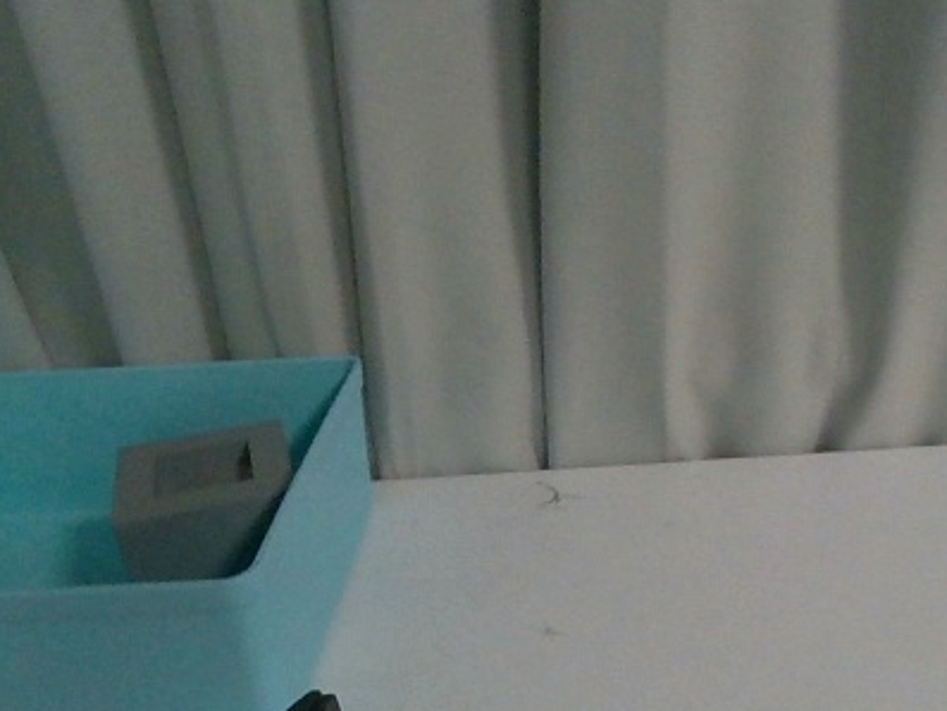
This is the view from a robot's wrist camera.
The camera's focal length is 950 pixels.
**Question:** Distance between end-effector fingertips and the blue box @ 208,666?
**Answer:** Close to 0.381 m.

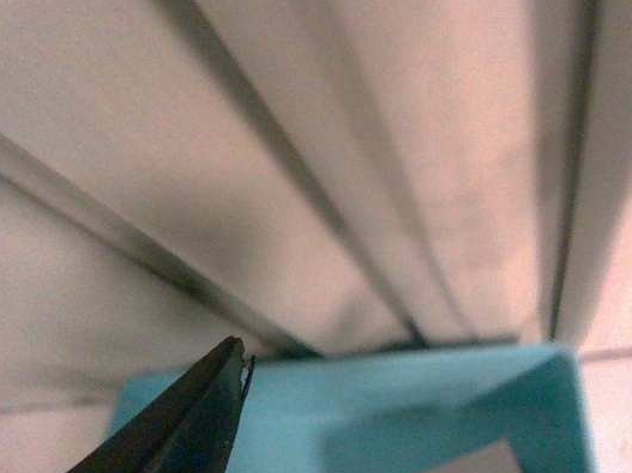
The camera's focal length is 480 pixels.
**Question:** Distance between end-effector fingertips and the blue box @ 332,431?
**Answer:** Close to 0.307 m.

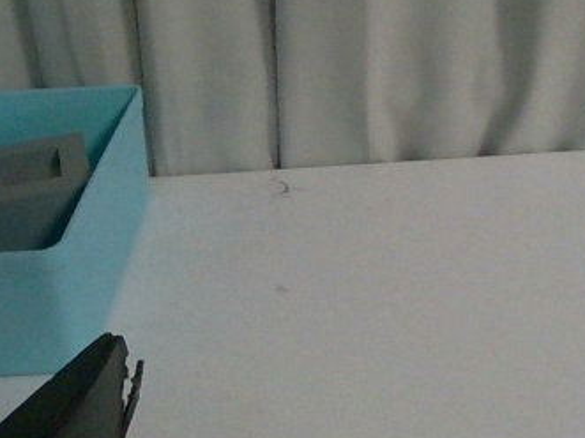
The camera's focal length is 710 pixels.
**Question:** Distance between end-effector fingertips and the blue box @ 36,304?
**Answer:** Close to 0.372 m.

